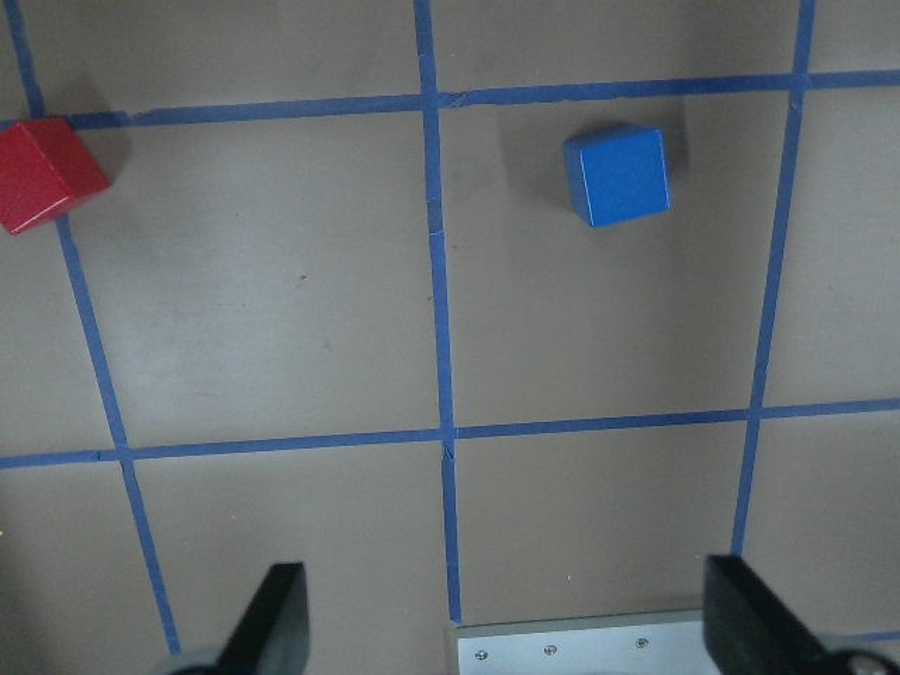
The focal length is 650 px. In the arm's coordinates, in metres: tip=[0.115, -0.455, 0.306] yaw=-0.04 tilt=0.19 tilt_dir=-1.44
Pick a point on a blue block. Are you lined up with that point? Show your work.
Blue block: pixel (613, 165)
Going straight down, the gripper lands at: (454, 290)
Offset right in the image: about 0.094 m
Offset up in the image: about 0.085 m
Image right, in the arm's axes = (cos(yaw), sin(yaw)) = (cos(-0.04), sin(-0.04)) = (0.999, -0.040)
Image up, in the arm's axes = (-sin(yaw), cos(yaw)) = (0.040, 0.999)
Move = offset right * image right + offset up * image up = 0.094 * (0.999, -0.040) + 0.085 * (0.040, 0.999) = (0.097, 0.081) m
Goal = tip + move = (0.115, -0.455) + (0.097, 0.081) = (0.212, -0.374) m
Distance to move = sqrt(0.097^2 + 0.081^2) = 0.126 m
Lined up (within 0.02 m)? 0.126 >= 0.02, so no
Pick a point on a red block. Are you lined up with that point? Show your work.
Red block: pixel (48, 172)
Going straight down, the gripper lands at: (454, 290)
Offset right in the image: about -0.233 m
Offset up in the image: about 0.090 m
Image right, in the arm's axes = (cos(yaw), sin(yaw)) = (cos(-0.04), sin(-0.04)) = (0.999, -0.040)
Image up, in the arm's axes = (-sin(yaw), cos(yaw)) = (0.040, 0.999)
Move = offset right * image right + offset up * image up = -0.233 * (0.999, -0.040) + 0.090 * (0.040, 0.999) = (-0.229, 0.099) m
Goal = tip + move = (0.115, -0.455) + (-0.229, 0.099) = (-0.114, -0.356) m
Distance to move = sqrt((-0.229)^2 + 0.099^2) = 0.249 m
Lined up (within 0.02 m)? 0.249 >= 0.02, so no
